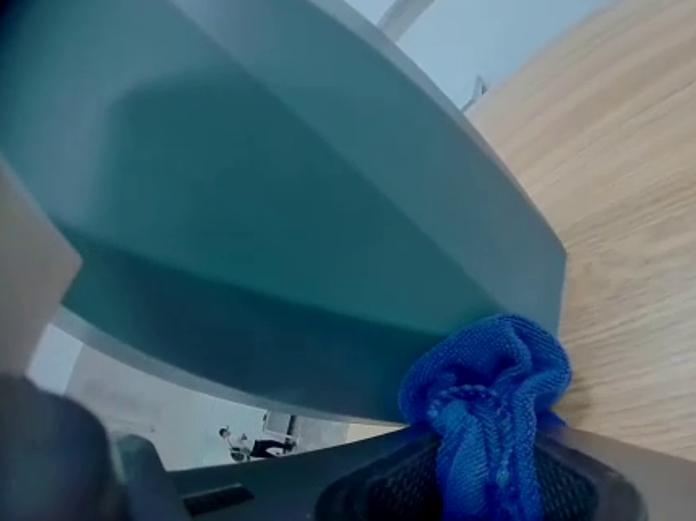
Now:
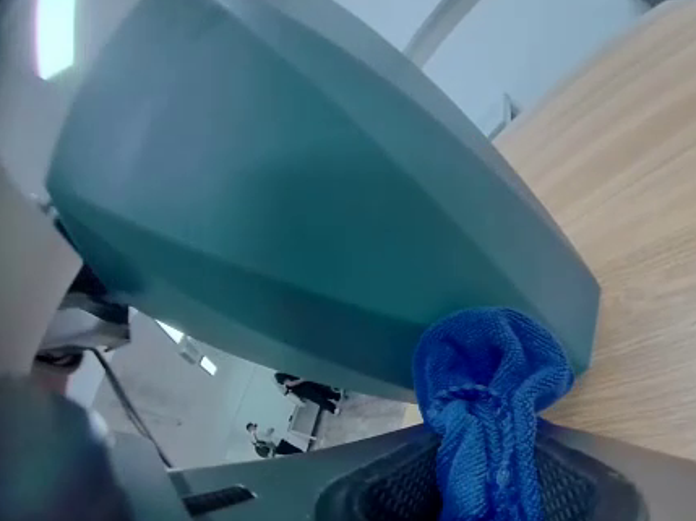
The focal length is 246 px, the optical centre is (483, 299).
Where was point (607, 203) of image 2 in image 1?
[577, 156]
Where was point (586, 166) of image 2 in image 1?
[554, 123]
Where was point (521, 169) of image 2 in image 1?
[486, 137]
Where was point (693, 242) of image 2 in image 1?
[689, 191]
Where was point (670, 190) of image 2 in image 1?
[655, 136]
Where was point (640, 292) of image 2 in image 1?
[620, 256]
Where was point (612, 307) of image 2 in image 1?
[584, 277]
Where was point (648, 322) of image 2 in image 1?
[633, 295]
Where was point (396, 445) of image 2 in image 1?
on the gripper
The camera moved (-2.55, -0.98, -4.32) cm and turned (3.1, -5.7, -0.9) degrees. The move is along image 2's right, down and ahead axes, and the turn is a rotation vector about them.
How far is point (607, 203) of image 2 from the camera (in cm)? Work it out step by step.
Match in image 1: (577, 156)
Lens distortion: too large to triangulate
Estimated depth ≈ 21.0 cm
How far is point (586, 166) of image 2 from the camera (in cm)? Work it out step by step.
Match in image 1: (554, 123)
Lens distortion: too large to triangulate
Estimated depth ≈ 26.5 cm
